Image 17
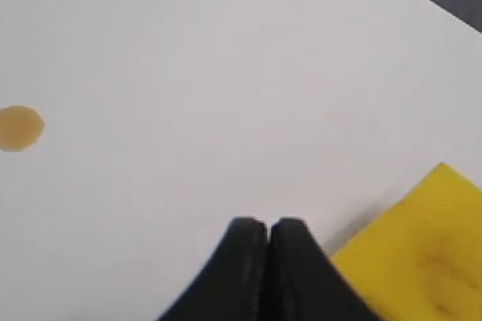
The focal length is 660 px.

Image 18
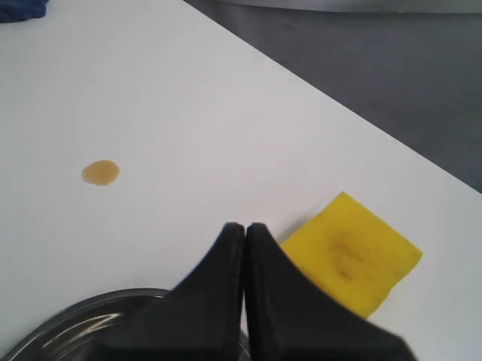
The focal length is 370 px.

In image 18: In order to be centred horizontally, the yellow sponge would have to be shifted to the left.
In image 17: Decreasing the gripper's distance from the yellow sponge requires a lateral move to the right.
